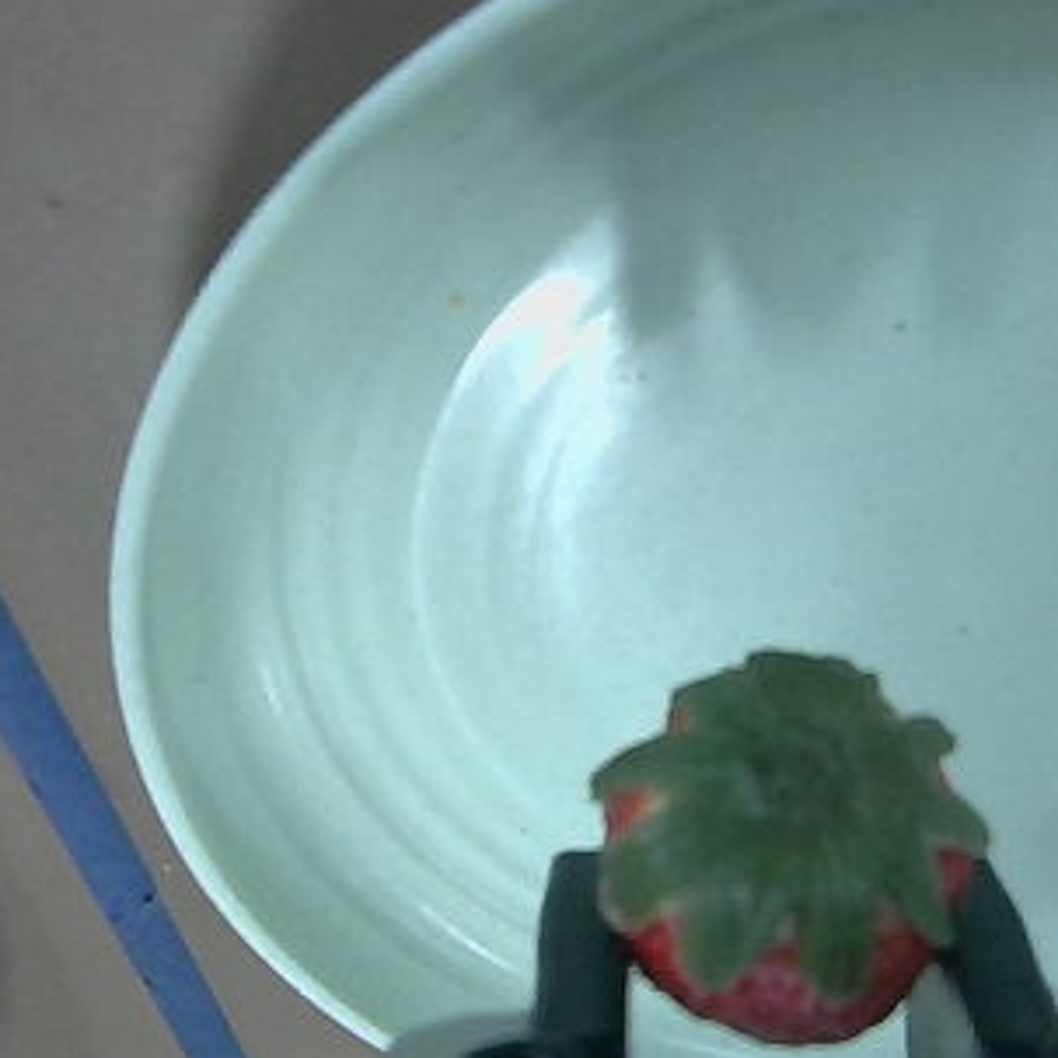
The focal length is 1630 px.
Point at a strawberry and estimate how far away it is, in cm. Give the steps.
Location: (790, 846)
Edges: (668, 724), (918, 974)
Apparent span = √((918 − 668)² + (974 − 724)²) = 354 px
True span ≈ 3.0 cm
Depth = focal length × true span ÷ apparent span = 1630 × 3.0 ÷ 354 = 13.8 cm
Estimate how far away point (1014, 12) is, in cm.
15.0
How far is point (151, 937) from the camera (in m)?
0.250
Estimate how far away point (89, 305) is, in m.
0.179
